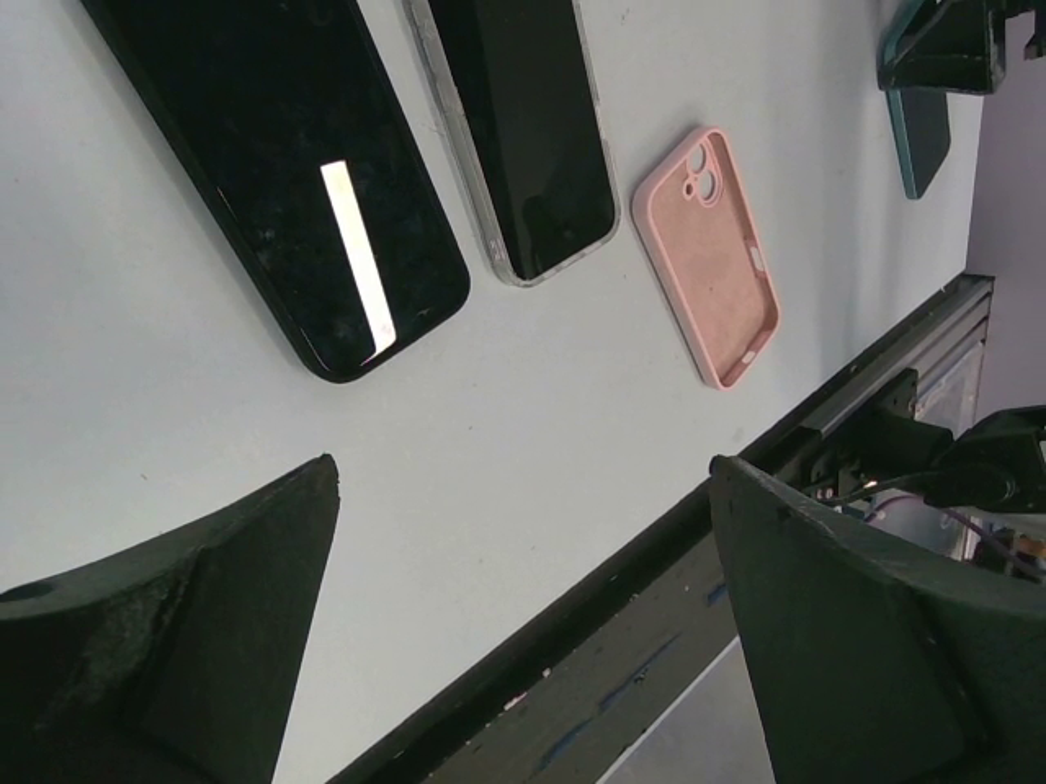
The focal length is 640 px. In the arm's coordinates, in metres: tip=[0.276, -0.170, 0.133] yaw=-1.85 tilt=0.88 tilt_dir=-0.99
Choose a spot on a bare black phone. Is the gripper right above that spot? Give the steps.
Bare black phone: at (278, 180)
Where the gripper would land: (329, 383)
Error right in the image ≈ -0.012 m
Error up in the image ≈ 0.071 m
Image right, in the arm's axes = (cos(yaw), sin(yaw)) = (cos(-1.85), sin(-1.85)) = (-0.276, -0.961)
Image up, in the arm's axes = (-sin(yaw), cos(yaw)) = (0.961, -0.276)
Move = error right × image right + error up × image up = -0.012 × (-0.276, -0.961) + 0.071 × (0.961, -0.276) = (0.072, -0.008) m
Goal = tip + move = (0.276, -0.170) + (0.072, -0.008) = (0.348, -0.178) m
Distance to move = √(0.072² + (-0.008)²) = 0.072 m
Lined up (within 0.02 m)? 0.072 ≥ 0.02, so no
